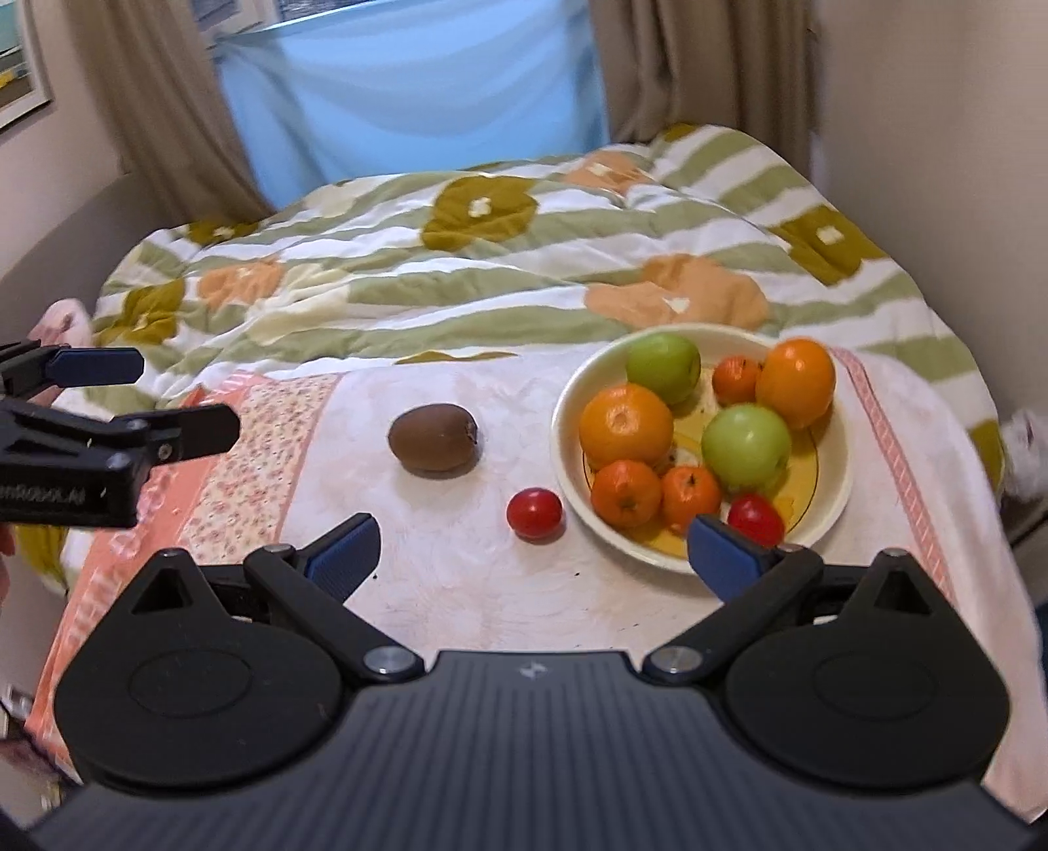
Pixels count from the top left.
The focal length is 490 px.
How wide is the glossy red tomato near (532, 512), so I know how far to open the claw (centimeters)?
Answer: It measures about 3.4 centimeters.
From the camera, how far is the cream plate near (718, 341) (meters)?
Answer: That's 0.353 meters.
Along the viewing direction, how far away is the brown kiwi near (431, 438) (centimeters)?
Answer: Depth: 32.9 centimeters.
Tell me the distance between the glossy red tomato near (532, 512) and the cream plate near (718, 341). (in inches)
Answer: roughly 7.6 inches
